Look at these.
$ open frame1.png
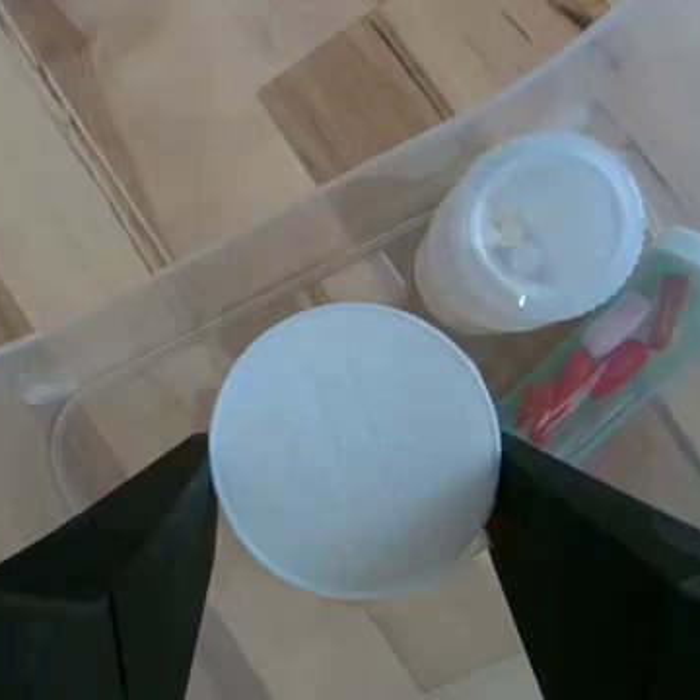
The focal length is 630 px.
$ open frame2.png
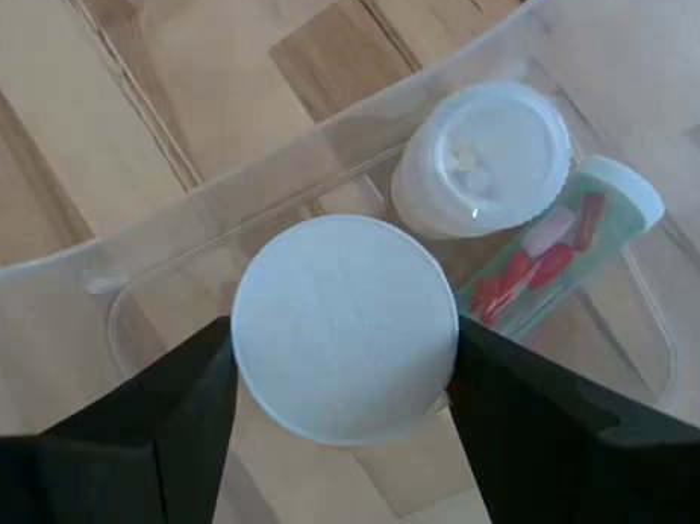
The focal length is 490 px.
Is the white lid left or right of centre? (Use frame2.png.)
Right
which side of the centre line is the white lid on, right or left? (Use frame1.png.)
Right
